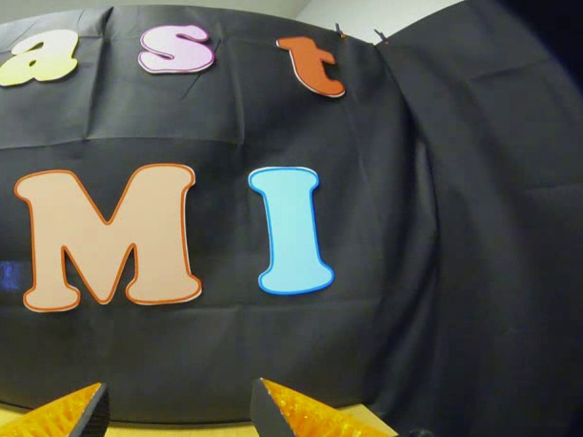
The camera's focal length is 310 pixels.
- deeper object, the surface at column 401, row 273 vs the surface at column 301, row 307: surface at column 401, row 273
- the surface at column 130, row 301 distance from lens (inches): 19.5
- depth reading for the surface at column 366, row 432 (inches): 3.5
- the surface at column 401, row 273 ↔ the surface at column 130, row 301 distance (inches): 25.2
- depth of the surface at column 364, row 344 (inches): 25.6
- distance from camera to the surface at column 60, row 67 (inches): 20.7
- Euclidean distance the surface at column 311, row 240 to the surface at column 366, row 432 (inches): 22.7
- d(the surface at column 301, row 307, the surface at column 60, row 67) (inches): 34.8
